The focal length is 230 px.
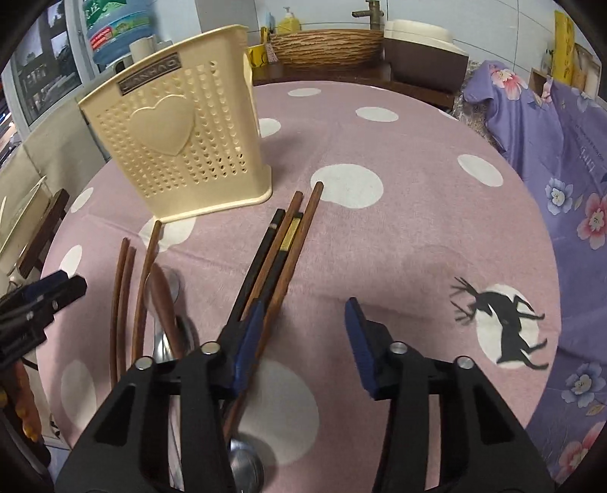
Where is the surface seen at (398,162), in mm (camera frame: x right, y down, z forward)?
(105, -92, 234)

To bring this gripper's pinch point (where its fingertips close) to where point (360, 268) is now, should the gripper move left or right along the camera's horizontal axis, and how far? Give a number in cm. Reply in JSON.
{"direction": "right", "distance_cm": 3.9}

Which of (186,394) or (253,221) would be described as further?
(253,221)

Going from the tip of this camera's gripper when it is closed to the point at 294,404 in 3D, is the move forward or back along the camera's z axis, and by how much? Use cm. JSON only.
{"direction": "back", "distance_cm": 1.9}

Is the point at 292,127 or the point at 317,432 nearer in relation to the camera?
the point at 317,432

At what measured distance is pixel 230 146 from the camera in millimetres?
163

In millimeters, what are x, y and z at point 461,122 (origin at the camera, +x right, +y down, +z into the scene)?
(284, -222, 309)

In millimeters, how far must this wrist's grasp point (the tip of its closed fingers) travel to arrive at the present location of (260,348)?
39

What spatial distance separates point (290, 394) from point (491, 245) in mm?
199

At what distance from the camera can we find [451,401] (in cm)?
5.3

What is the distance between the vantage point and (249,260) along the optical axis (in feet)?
0.572

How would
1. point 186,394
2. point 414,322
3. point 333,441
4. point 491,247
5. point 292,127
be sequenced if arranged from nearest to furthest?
point 186,394
point 333,441
point 414,322
point 491,247
point 292,127

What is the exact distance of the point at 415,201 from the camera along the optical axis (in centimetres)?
19.6

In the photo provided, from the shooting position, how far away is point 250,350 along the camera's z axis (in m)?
0.089

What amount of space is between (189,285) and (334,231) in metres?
0.122

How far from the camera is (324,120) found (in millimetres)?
315

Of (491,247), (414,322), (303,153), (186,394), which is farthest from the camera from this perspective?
(303,153)

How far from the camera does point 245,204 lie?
0.211 metres

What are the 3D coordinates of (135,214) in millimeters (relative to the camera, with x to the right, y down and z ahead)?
(-208, -37, 231)

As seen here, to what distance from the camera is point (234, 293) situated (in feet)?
0.520

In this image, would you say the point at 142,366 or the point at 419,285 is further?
the point at 419,285

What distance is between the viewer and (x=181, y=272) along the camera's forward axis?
0.174 metres

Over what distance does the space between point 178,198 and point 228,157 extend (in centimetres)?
6.8

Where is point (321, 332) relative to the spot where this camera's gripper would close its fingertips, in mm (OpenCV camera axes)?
(10, 17, 8)

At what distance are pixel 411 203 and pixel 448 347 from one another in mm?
129

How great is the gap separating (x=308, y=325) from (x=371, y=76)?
2.126 ft

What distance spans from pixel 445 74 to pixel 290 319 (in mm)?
633
